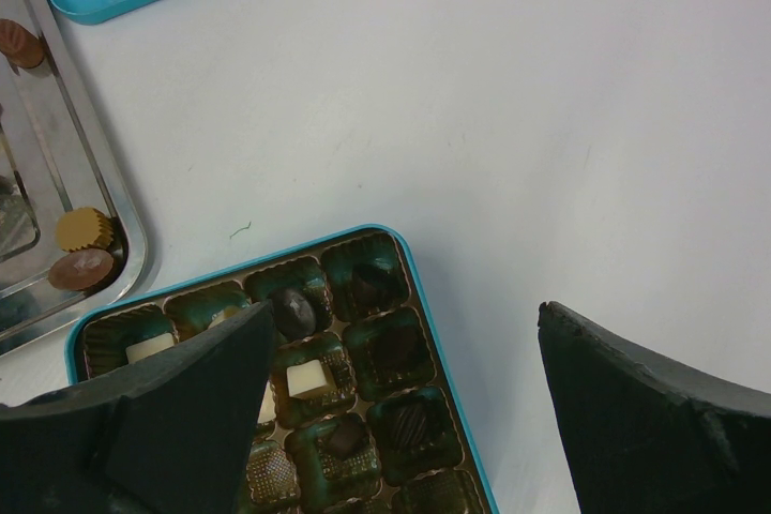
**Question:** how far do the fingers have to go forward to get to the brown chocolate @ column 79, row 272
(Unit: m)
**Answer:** 0.090

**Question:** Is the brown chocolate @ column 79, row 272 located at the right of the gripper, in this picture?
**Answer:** no

